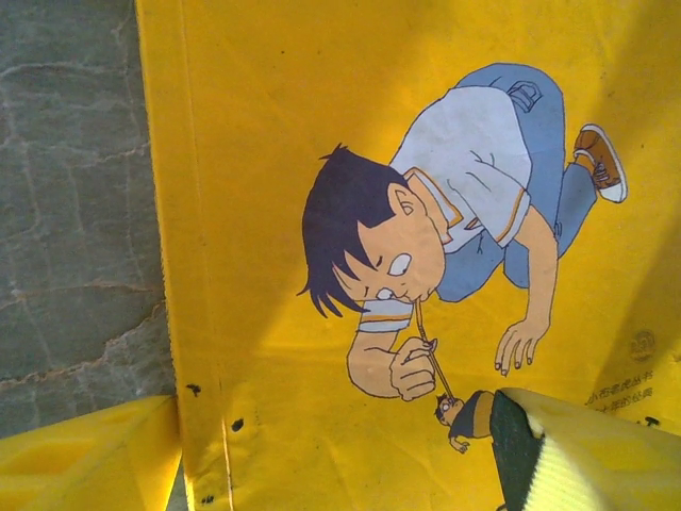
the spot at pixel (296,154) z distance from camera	4 inches
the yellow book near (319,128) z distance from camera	4 inches
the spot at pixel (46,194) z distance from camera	3 inches
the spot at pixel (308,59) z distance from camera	3 inches
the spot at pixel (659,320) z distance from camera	5 inches
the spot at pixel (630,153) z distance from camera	4 inches
